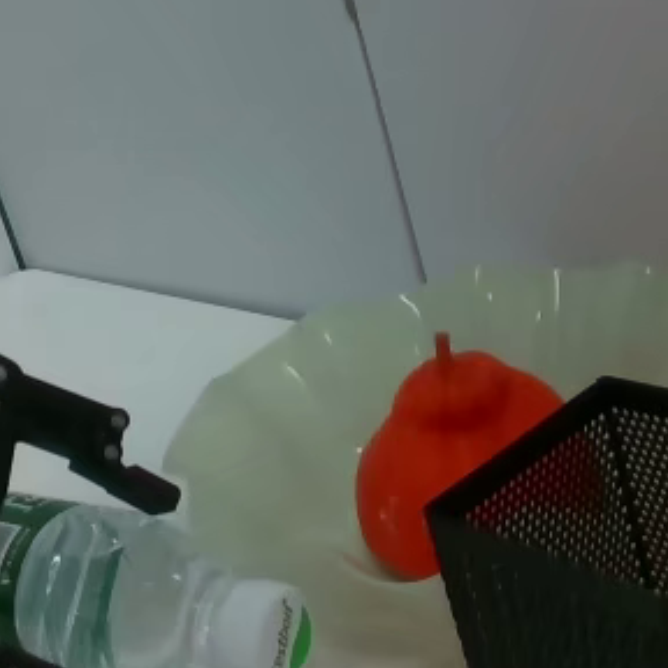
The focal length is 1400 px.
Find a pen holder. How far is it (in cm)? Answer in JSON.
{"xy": [666, 594], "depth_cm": 28.2}
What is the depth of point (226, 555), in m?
0.49
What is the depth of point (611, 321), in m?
0.57
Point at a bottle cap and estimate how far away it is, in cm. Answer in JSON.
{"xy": [258, 625], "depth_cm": 43.9}
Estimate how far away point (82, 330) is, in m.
0.85
